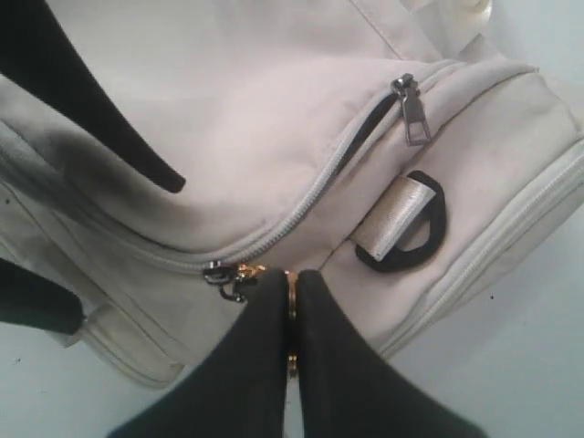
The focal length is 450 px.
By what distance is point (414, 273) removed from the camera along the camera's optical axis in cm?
19.7

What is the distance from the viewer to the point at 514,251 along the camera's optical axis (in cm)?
19.8

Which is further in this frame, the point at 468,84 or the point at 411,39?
the point at 411,39

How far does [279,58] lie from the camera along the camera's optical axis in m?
0.284

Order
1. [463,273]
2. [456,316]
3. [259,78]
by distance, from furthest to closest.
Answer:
[456,316] → [259,78] → [463,273]

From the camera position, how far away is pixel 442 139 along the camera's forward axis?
0.206 metres

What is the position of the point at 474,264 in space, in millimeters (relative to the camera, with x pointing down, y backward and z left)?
(26, -192, -78)

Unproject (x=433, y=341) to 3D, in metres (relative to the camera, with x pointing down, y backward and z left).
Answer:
(0.118, -0.382, -0.121)

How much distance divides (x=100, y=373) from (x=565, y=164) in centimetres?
32.5

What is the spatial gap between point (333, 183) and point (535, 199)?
85mm

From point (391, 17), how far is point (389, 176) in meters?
0.154

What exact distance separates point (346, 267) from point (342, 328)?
11.2 centimetres

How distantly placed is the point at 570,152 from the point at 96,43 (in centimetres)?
26.9

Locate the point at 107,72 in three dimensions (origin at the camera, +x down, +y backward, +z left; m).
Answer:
(-0.079, -0.278, 0.112)

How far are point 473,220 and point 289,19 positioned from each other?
0.174 m

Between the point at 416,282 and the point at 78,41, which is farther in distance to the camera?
the point at 78,41

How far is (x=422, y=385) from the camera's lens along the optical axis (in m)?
0.376

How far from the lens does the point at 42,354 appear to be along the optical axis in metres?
0.328

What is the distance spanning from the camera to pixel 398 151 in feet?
0.656

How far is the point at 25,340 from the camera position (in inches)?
12.89

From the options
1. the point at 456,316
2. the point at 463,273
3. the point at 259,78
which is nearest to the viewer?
the point at 463,273

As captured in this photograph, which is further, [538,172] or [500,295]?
[500,295]

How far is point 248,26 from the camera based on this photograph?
28.8 cm
